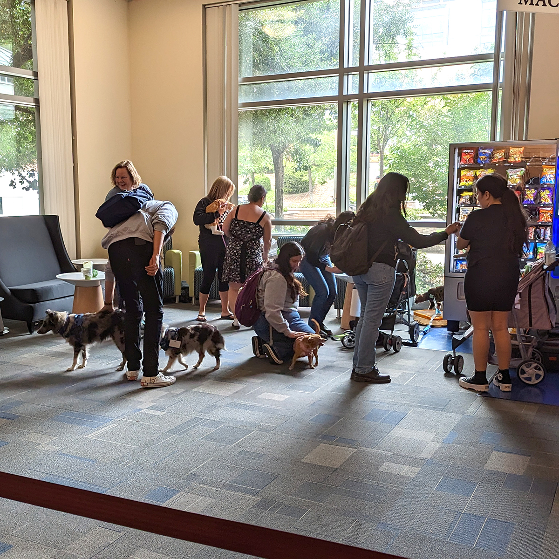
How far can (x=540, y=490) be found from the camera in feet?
8.91

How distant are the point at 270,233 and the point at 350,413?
2.75 m

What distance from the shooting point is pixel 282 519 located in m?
2.44

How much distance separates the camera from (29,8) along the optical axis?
293 inches

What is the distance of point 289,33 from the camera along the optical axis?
7.98m

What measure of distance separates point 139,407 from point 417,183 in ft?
15.9

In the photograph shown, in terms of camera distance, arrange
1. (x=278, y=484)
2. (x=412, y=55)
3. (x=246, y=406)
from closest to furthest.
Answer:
(x=278, y=484) < (x=246, y=406) < (x=412, y=55)

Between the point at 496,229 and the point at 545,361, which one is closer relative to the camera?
the point at 496,229

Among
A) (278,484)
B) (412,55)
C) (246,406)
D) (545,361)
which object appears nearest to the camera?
(278,484)

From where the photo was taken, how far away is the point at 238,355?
5.24 m

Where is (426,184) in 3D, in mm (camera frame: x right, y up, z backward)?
(1785, 1151, -7379)

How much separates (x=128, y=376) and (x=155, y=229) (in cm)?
115

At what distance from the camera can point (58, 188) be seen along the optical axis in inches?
306

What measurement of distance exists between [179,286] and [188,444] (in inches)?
187

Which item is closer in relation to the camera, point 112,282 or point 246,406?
point 246,406

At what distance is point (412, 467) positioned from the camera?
295 cm

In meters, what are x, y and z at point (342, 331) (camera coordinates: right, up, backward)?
(0.64, -0.53, -6.18)

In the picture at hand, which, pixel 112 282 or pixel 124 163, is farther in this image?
pixel 112 282

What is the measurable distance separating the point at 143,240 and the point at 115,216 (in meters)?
0.24

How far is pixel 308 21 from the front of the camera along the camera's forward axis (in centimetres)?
784

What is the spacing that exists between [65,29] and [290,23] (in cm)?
287

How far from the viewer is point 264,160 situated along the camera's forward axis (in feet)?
27.3

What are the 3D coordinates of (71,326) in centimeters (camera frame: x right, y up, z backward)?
(-156, -35, -455)
